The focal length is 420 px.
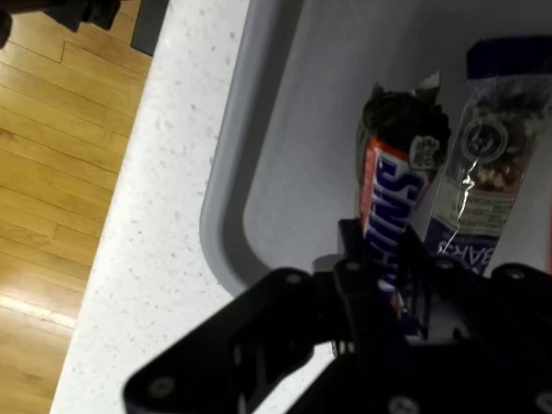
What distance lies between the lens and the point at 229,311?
4.22 inches

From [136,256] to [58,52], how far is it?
1.015 metres

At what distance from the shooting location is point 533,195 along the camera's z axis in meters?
0.210

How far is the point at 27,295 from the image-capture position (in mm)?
1468

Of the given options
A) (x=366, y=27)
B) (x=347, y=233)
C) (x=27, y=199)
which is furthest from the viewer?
(x=27, y=199)

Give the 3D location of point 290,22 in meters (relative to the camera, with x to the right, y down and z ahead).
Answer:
(0.006, -0.076, 0.173)

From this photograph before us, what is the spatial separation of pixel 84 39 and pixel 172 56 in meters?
1.004

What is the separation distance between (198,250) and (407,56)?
150 millimetres

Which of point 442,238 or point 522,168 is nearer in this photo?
point 522,168

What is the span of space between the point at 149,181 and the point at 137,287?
73mm

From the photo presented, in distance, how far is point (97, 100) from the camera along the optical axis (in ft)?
3.664

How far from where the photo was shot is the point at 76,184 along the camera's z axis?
1.244 metres

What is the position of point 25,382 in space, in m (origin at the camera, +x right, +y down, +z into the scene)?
(-0.974, 0.685, 1.704)

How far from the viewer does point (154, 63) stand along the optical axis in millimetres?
192

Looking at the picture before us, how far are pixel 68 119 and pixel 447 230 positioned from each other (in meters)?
1.160

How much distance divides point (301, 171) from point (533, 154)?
109 millimetres

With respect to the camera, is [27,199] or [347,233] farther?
[27,199]

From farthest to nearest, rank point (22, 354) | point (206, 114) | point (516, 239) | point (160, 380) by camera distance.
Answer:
point (22, 354), point (516, 239), point (206, 114), point (160, 380)

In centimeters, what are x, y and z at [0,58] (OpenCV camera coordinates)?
(-68.0, -36.8, 107.3)

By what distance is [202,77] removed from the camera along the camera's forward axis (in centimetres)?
19.4

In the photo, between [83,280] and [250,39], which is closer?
[250,39]

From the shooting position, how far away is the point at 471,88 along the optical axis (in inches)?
7.31

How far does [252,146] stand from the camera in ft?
0.651
